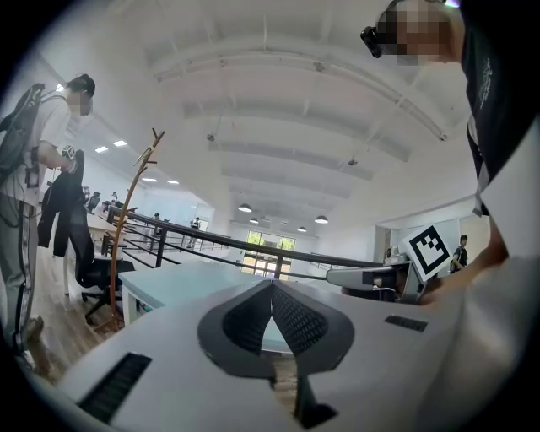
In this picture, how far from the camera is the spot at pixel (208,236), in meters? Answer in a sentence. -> Its depth is about 1.27 m.
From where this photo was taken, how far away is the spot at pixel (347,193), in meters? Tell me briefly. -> 4.55 m.
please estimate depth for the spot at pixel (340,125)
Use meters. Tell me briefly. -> Depth: 2.22 m.
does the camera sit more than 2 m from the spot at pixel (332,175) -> Yes
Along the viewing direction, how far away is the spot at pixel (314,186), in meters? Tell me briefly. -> 4.69 m from the camera.
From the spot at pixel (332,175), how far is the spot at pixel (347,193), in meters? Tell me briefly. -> roughly 1.24 m
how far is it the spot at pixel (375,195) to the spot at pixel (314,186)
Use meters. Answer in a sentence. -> The distance is about 2.19 m.
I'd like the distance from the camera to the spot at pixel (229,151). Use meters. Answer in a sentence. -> The spot at pixel (229,151) sits about 3.79 m away.
